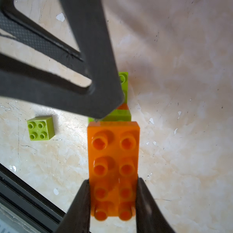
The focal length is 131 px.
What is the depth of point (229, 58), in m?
0.18
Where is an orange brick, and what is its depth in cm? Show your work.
Pixel: (114, 161)
Endpoints: (113, 121), (114, 216)
Span in the image = √((114 - 113)² + (216 - 121)²) = 95 px
Real span ≈ 6.0 cm
Distance = focal length · real span / span in the image = 131 · 6.0 / 95 = 8.3 cm
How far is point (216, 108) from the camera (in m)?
0.20
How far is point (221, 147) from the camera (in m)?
0.21
